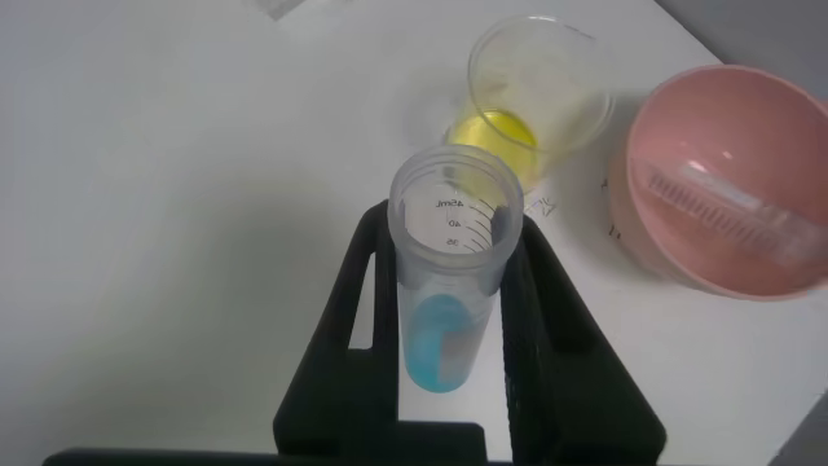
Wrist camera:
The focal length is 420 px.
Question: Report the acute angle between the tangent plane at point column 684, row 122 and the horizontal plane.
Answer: 60 deg.

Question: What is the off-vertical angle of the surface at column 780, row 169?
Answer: 26 deg.

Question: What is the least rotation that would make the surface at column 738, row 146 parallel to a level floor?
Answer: 60 deg.

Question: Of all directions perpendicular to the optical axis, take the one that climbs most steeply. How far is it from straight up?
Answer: 77 deg.

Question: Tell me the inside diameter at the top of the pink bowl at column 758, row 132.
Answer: 0.140 m.

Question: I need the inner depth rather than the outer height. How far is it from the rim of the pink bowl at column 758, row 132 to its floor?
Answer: 0.069 m.

